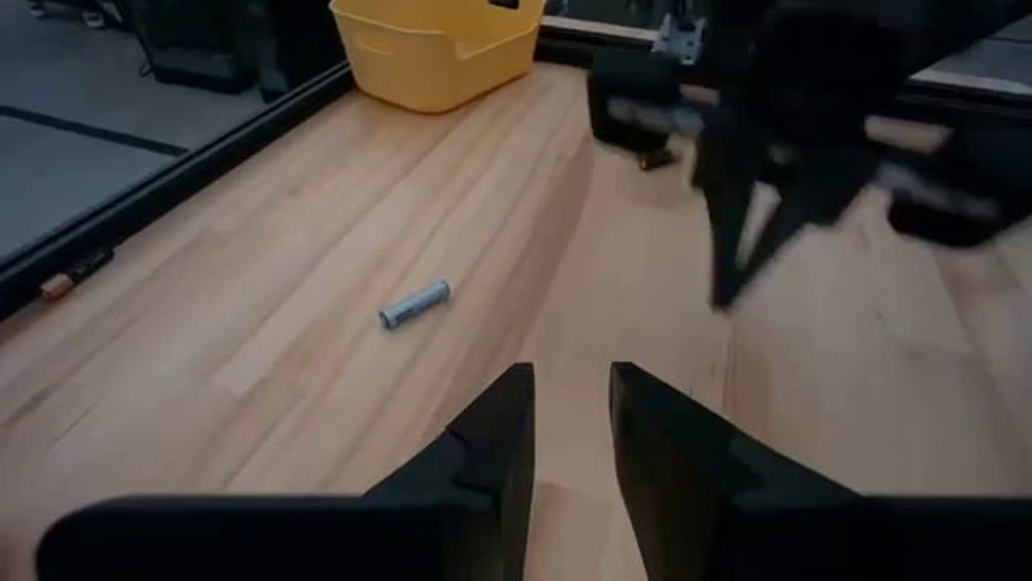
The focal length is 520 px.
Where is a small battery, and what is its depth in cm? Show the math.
Pixel: (407, 309)
Endpoints: (381, 322), (447, 287)
Span in the image = sqrt((447 - 381)^2 + (322 - 287)^2) = 75 px
True span: about 4.3 cm
Distance from the camera = focal length * true span / span in the image = 520 * 4.3 / 75 = 29.8 cm
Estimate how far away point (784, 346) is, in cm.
29.5
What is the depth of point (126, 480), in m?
0.220
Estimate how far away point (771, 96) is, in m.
0.221
